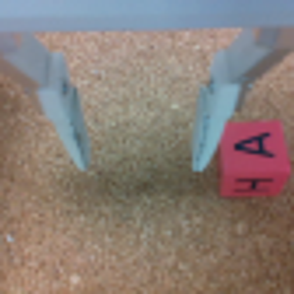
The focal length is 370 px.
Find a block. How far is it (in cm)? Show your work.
Pixel: (257, 162)
Endpoints: (255, 124), (255, 194)
Size in the image = 194 - 124 = 70 px
Physical size ≈ 4.2 cm
Distance from the camera = focal length · physical size / size in the image = 370 · 4.2 / 70 = 22.2 cm
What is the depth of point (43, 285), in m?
0.216
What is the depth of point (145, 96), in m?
0.277
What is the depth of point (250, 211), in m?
0.226
